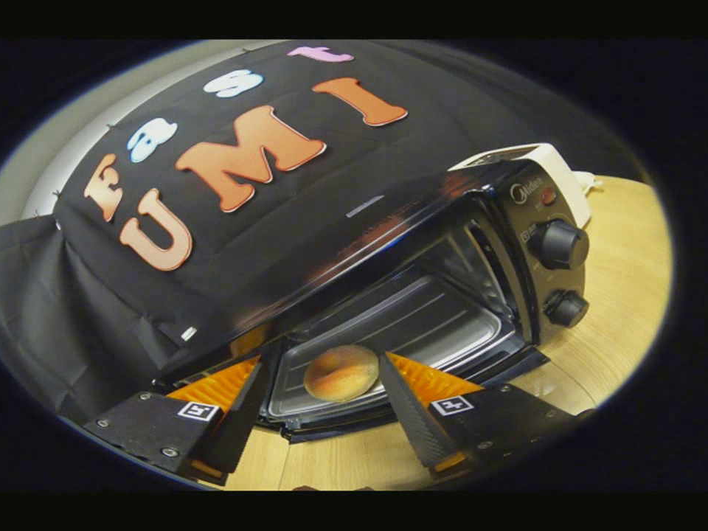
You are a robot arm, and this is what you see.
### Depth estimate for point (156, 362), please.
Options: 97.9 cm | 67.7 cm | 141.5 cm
67.7 cm

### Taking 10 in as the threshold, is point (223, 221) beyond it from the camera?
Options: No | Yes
Yes

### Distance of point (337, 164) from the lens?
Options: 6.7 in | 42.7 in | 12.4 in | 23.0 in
23.0 in

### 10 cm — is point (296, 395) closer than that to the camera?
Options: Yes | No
No

